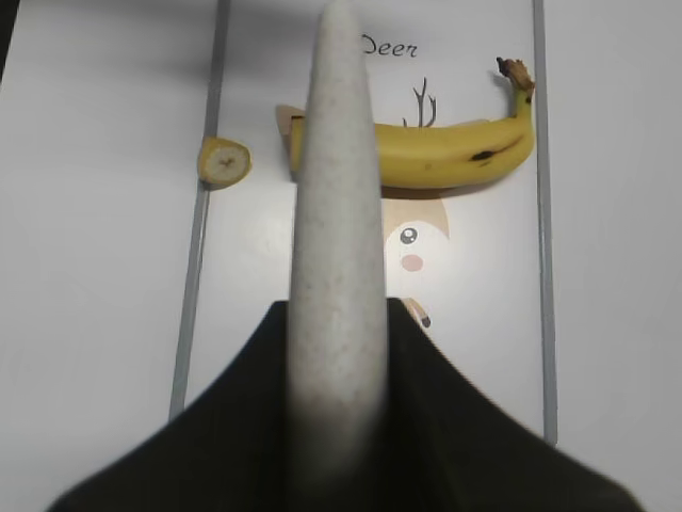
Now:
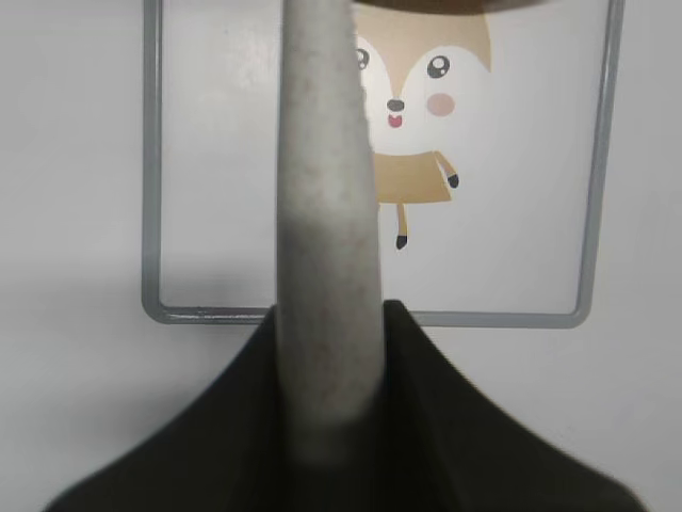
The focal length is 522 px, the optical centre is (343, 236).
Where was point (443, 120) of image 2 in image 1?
[415, 274]
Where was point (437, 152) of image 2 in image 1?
[411, 298]
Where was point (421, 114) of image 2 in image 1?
[397, 269]
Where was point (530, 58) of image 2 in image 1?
[479, 229]
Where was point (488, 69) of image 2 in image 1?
[448, 238]
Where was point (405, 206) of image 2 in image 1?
hidden
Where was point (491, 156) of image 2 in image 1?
[455, 303]
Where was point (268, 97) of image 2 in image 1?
[280, 258]
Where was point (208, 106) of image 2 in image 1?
[235, 264]
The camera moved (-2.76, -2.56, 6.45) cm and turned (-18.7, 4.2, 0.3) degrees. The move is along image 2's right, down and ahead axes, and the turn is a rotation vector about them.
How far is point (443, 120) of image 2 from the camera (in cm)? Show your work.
Match in image 1: (415, 274)
Lens distortion: small
Corrected for the turn = (415, 274) rotated by (18.7, -4.2, -0.3) degrees = (377, 101)
Disparity in x = 377 − 443 = -66 px
Pixels from centre = 377 − 343 = 34 px
Depth = (focal length × move right − pixels from centre × move ahead) / disparity = (522 × (-2.76) − 34 × 6.45) / (-66) = (-1440.72 − 219.3) / (-66) = -1660.02 / (-66) = 25.2 cm
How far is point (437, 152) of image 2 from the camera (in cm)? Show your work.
Match in image 1: (411, 298)
Lens distortion: small
Corrected for the turn = (411, 298) rotated by (18.7, -4.2, -0.3) degrees = (373, 126)
Disparity in x = 373 − 437 = -64 px
Pixels from centre = 373 − 343 = 30 px
Depth = (focal length × move right − pixels from centre × move ahead) / disparity = (522 × (-2.76) − 30 × 6.45) / (-64) = (-1440.72 − 193.5) / (-64) = -1634.22 / (-64) = 25.5 cm
